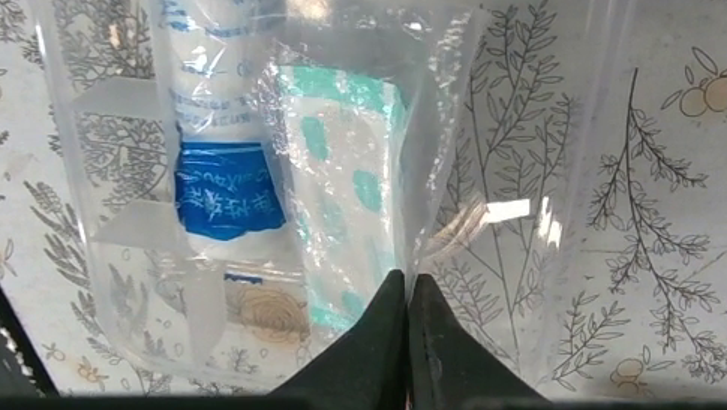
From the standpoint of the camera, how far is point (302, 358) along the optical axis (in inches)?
10.19

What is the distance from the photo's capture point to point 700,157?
0.185m

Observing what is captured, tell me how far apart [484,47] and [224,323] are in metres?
0.148

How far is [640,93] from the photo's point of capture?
0.590 feet

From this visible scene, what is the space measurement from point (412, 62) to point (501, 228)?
7.0 centimetres

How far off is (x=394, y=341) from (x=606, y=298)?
0.464ft

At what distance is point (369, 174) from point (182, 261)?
0.368 feet

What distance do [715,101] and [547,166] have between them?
0.167ft

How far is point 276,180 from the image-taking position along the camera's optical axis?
18.6 centimetres

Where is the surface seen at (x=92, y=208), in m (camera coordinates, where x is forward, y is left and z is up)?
(0.243, 0.098, -0.001)

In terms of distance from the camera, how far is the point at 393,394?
78 mm

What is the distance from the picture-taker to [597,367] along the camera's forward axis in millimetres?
231

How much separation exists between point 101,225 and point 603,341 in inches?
7.39

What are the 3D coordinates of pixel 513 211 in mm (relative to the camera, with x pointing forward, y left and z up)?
(208, -49, -2)

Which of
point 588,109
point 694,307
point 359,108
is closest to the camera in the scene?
point 359,108

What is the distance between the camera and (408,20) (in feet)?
0.559

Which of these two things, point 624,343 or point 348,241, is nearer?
point 348,241

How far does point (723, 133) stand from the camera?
180 mm

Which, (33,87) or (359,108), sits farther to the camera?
(33,87)

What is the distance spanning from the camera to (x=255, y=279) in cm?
24.4

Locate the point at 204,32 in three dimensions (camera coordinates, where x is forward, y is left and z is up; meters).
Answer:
(0.165, 0.039, 0.043)

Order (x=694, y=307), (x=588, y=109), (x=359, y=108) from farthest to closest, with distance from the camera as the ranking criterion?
(x=694, y=307)
(x=588, y=109)
(x=359, y=108)
